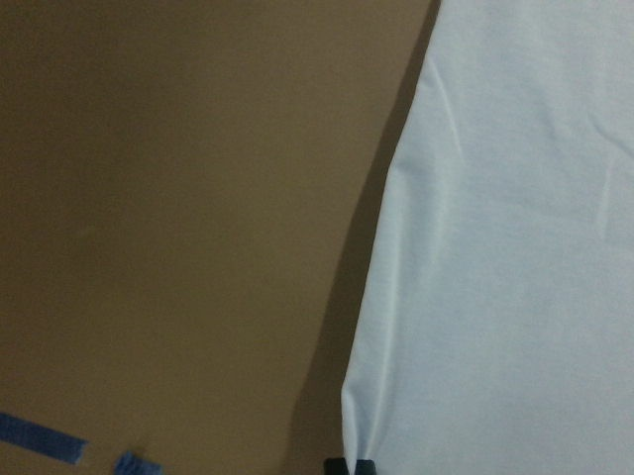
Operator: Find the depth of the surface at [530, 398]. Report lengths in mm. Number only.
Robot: 172
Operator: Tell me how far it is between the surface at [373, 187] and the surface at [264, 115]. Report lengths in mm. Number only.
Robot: 48
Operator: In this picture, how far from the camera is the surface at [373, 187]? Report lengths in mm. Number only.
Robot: 169
